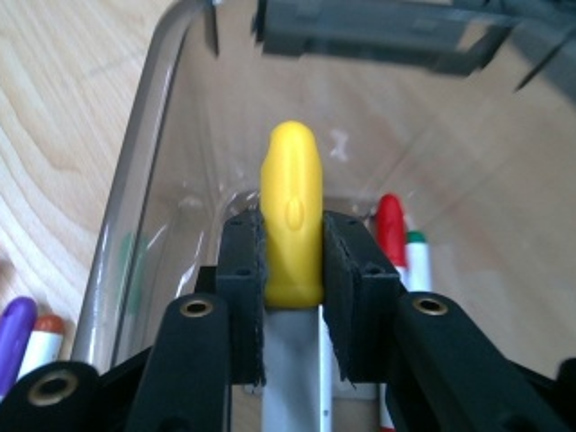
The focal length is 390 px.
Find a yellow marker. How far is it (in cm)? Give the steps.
Pixel: (292, 171)
Edges: (263, 214), (321, 213)
Span in pixels = √((321 - 263)² + (214 - 213)²) = 58 px
Physical span ≈ 1.6 cm
Distance = focal length · physical span / span in pixels = 390 · 1.6 / 58 = 10.8 cm
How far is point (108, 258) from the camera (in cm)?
9.8
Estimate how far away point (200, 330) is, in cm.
6.3
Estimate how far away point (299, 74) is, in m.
0.175
